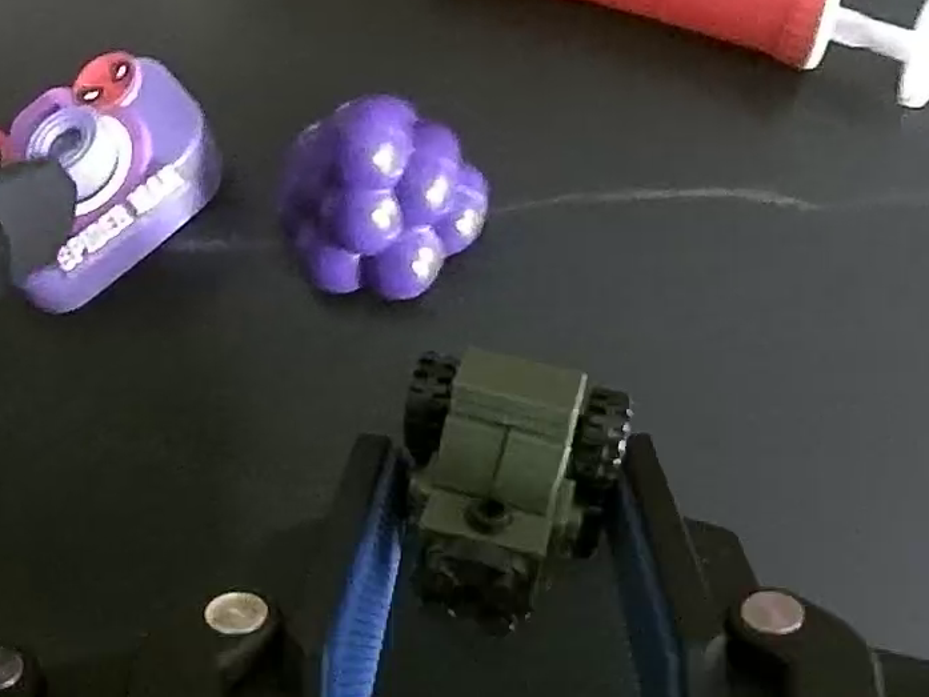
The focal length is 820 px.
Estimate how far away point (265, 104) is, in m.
0.182
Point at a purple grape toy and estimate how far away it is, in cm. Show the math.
Location: (380, 191)
Endpoints: (324, 120), (432, 282)
Size in the image = sqrt((432 - 324)**2 + (282 - 120)**2) = 195 px
Real size ~ 3.6 cm
Depth = focal length * real size / size in the image = 820 * 3.6 / 195 = 15.1 cm
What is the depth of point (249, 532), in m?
0.136
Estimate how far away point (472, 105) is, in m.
0.180
